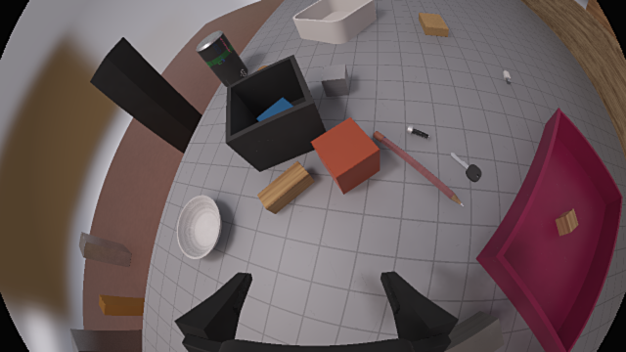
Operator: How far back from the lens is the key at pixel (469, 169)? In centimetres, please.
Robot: About 20.4 cm from the camera.
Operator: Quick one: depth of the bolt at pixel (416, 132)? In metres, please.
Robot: That's 0.239 m.
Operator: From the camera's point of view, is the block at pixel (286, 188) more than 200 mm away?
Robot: yes
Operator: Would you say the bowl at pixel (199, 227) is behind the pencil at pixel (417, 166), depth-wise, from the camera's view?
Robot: yes
